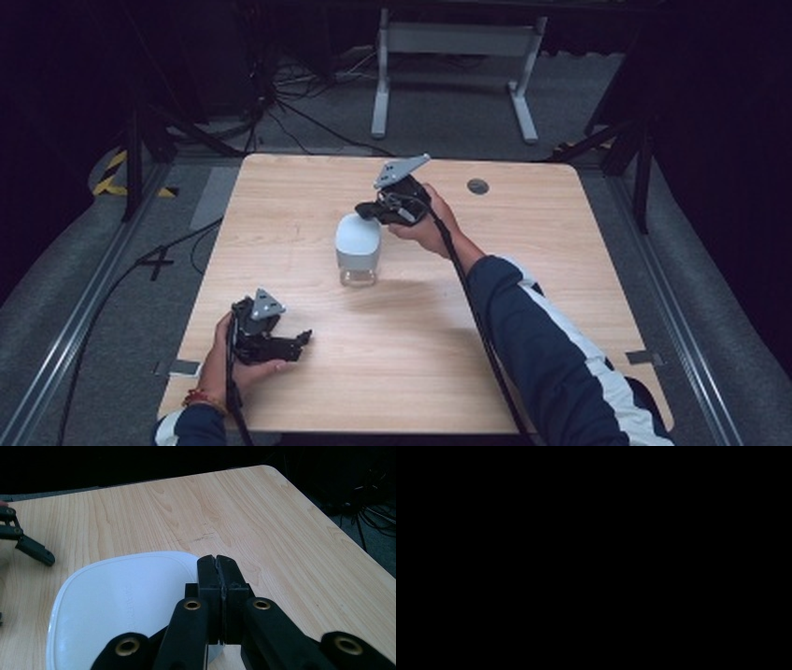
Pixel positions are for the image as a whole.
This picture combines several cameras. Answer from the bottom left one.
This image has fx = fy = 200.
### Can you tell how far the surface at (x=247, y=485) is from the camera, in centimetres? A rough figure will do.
38 cm

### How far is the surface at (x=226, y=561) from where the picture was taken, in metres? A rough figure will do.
0.10 m

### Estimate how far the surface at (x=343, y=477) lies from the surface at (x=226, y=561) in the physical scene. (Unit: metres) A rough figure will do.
1.51 m

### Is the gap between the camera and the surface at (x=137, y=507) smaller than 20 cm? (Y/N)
N

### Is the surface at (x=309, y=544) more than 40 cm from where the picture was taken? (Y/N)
N

